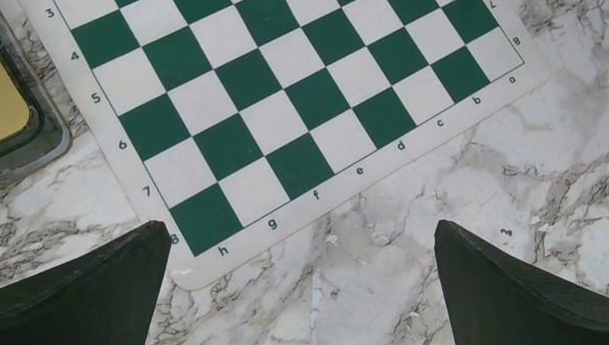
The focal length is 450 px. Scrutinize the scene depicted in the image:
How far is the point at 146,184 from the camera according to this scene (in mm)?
308

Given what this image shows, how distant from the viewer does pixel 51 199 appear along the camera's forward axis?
0.300 metres

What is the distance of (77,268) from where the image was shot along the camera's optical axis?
4.00 inches

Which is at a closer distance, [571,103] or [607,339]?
[607,339]

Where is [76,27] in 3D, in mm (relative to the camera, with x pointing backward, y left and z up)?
(-325, 163, 103)

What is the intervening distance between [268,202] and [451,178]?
0.137 m

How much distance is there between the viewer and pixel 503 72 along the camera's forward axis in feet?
1.165

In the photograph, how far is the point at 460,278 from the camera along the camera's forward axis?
0.121 meters

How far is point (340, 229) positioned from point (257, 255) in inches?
2.37

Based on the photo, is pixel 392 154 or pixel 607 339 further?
pixel 392 154

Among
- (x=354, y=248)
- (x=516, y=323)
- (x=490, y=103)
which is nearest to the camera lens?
(x=516, y=323)

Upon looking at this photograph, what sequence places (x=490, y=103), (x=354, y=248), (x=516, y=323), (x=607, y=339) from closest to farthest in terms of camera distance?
(x=607, y=339) → (x=516, y=323) → (x=354, y=248) → (x=490, y=103)

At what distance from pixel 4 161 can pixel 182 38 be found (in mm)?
141

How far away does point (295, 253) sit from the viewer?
30.9cm

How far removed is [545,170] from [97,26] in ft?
1.158

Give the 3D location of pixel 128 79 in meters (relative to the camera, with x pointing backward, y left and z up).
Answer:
(-0.321, 0.124, 0.066)

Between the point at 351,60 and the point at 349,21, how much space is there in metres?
0.033

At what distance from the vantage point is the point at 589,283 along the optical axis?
328 millimetres

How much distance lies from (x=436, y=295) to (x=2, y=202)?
298mm

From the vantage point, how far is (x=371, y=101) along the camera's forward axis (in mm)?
337

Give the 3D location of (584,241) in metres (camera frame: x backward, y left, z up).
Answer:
(-0.334, -0.216, -0.053)

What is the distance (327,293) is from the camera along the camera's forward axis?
0.306 meters

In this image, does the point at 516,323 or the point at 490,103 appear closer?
the point at 516,323
